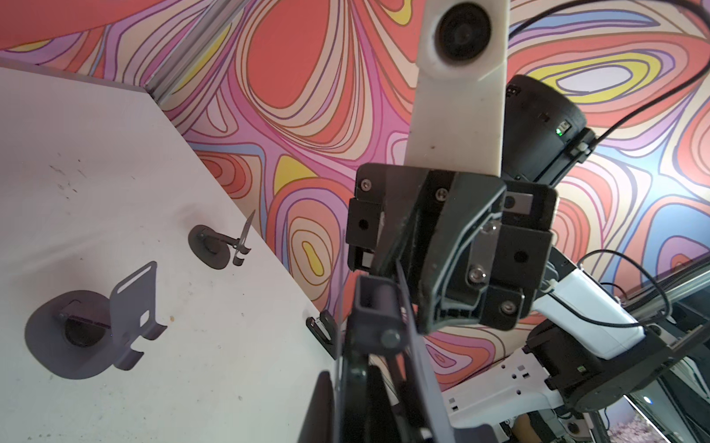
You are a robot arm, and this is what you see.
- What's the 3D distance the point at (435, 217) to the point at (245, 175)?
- 65.2 cm.
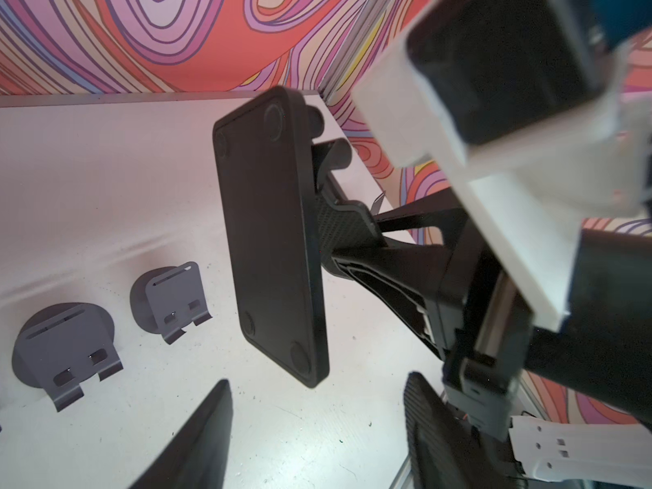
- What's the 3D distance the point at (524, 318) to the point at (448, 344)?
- 3.5 cm.
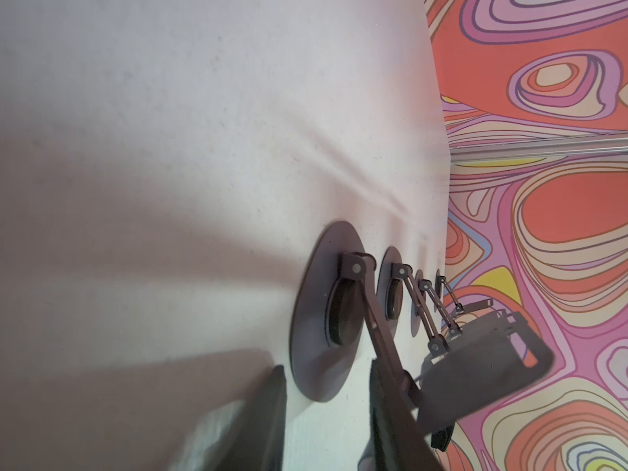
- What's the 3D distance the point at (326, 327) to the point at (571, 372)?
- 79.1 cm.
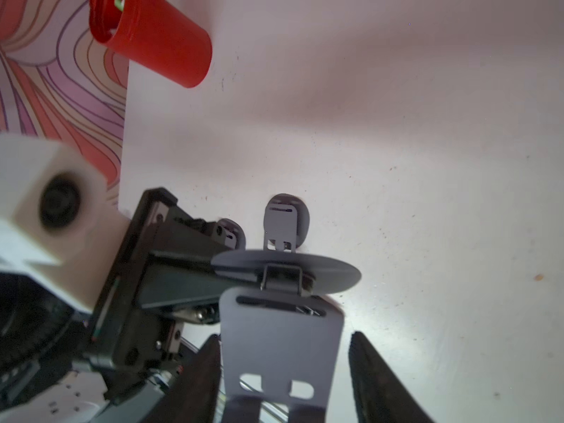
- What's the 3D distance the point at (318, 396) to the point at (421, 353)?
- 26.6 cm.
